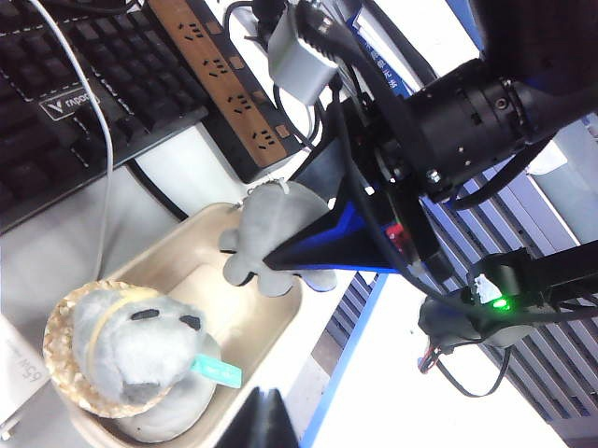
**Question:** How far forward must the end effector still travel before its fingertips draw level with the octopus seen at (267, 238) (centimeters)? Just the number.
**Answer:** 14.8

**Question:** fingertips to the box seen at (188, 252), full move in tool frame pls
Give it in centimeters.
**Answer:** left by 8.8, then down by 10.5, then forward by 22.2

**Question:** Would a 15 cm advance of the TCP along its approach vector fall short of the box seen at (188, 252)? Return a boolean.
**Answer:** true

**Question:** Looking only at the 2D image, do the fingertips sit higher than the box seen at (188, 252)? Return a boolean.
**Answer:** false

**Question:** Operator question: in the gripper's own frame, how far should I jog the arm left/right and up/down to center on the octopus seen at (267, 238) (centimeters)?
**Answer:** left by 1.5, then down by 4.7

